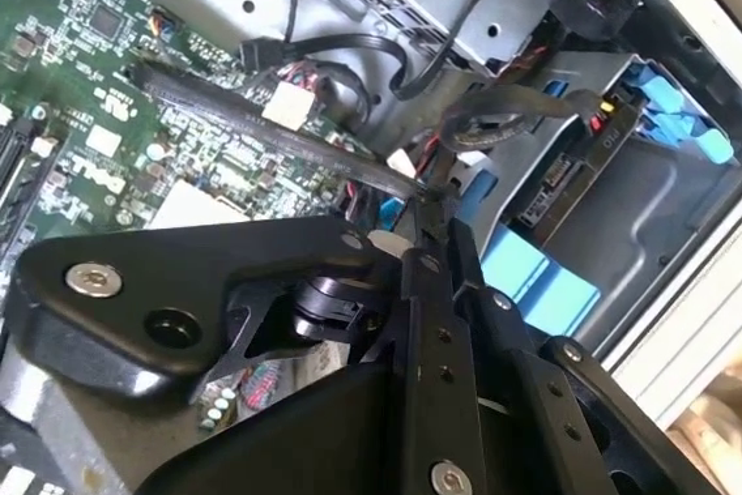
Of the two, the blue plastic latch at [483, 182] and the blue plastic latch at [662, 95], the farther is the blue plastic latch at [483, 182].
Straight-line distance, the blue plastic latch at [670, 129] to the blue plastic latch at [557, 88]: 51 millimetres.
